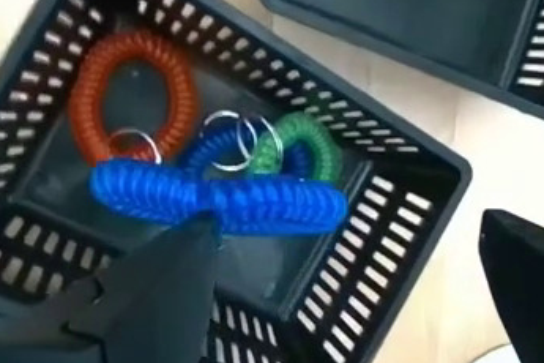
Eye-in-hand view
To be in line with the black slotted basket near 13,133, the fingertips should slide 10.7 cm to the left.
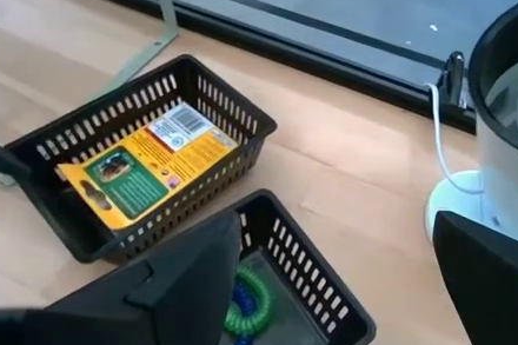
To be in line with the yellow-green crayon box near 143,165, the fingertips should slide 13.6 cm to the left.
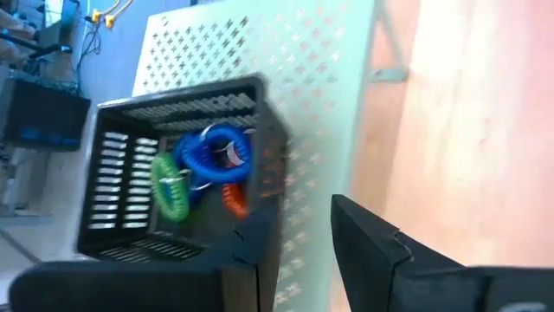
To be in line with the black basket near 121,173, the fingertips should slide 14.1 cm to the left.
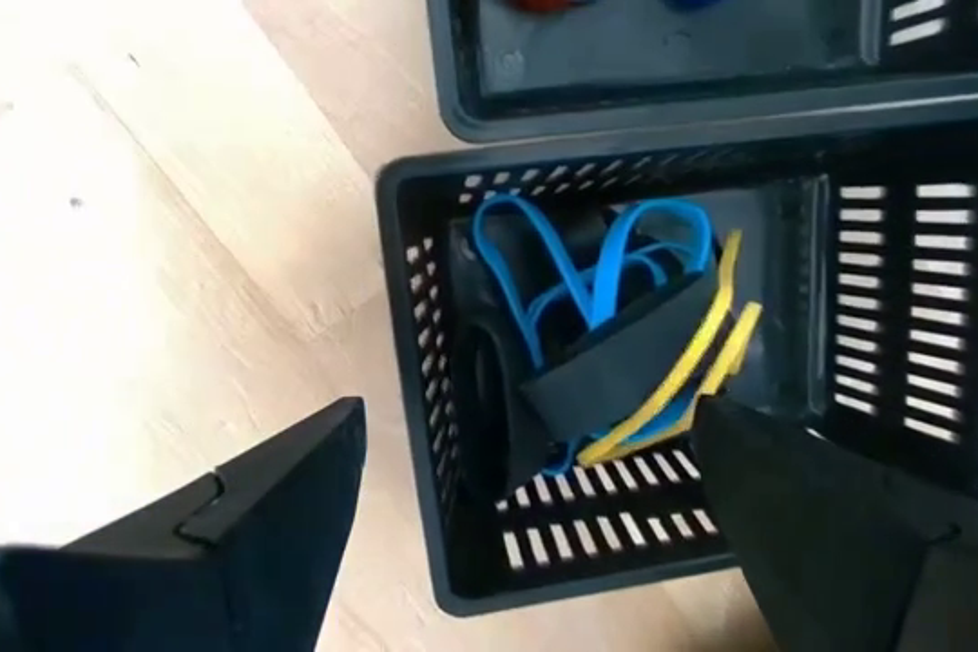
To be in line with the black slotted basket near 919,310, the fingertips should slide 11.6 cm to the right.
